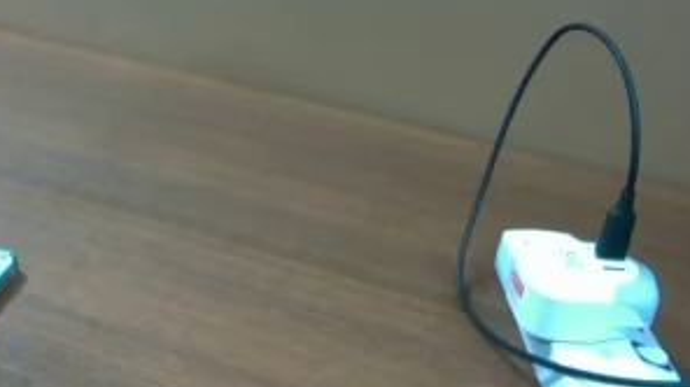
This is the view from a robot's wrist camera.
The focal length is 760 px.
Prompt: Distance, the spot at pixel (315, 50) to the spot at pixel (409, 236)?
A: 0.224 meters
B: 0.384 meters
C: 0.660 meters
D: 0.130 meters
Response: A

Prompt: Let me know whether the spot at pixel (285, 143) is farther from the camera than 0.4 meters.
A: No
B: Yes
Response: B

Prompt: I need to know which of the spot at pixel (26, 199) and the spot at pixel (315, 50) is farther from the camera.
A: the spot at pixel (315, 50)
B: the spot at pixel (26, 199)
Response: A

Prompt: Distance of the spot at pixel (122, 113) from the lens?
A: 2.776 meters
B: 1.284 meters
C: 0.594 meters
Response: C

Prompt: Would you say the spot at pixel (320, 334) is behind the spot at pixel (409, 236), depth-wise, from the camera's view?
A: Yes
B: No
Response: B

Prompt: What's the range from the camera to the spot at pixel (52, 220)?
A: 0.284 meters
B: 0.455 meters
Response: B

